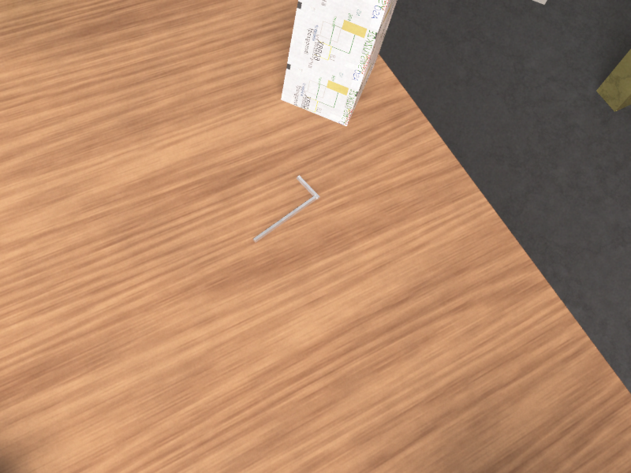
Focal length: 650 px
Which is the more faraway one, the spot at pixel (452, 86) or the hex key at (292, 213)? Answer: The spot at pixel (452, 86)
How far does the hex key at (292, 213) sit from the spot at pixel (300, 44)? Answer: 14.3 cm
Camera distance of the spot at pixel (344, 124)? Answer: 61.4 cm
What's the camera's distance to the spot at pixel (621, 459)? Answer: 51.0 cm
